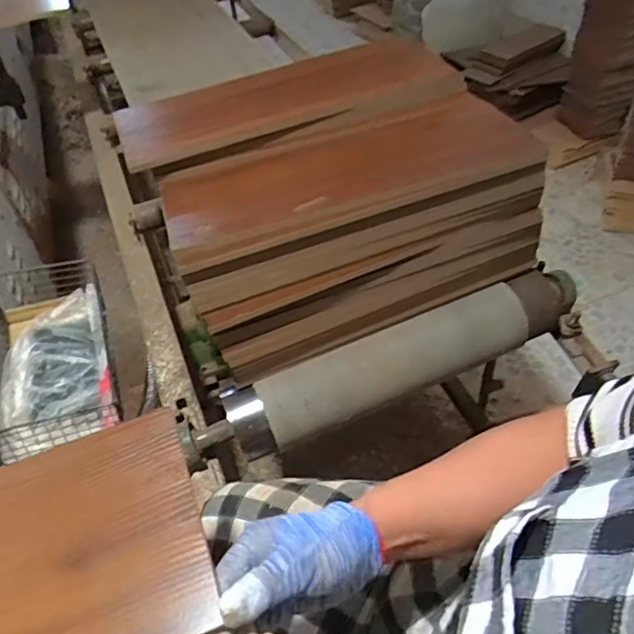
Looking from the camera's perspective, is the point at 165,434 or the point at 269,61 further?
the point at 269,61

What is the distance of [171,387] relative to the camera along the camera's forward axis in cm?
85.2

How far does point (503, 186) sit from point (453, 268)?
0.13 m

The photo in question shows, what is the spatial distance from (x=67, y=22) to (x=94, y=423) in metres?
1.94

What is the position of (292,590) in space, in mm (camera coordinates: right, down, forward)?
(-15, 173, 350)

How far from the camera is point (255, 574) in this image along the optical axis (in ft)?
1.15

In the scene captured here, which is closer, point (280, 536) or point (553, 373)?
point (280, 536)

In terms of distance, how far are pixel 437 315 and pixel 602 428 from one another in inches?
16.91

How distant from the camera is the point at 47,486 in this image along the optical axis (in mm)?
391

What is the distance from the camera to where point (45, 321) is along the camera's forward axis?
732mm

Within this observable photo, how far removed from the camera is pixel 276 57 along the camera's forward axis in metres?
1.78

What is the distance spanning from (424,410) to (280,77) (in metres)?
0.97

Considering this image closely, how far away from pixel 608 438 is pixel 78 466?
375mm

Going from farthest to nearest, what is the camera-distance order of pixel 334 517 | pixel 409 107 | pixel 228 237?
pixel 409 107, pixel 228 237, pixel 334 517

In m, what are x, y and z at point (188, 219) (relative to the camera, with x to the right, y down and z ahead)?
(-0.154, -0.117, 0.663)

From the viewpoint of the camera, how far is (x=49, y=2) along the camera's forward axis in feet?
4.15

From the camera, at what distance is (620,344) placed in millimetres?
1724

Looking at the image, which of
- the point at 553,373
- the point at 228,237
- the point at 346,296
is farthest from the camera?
the point at 553,373

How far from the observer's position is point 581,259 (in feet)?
6.75

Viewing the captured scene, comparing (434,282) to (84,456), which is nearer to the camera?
(84,456)

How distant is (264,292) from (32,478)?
1.122 feet

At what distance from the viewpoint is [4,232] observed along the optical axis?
4.773 ft

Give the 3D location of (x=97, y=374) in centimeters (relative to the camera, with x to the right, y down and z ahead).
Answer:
(-27.0, 7.0, 67.7)
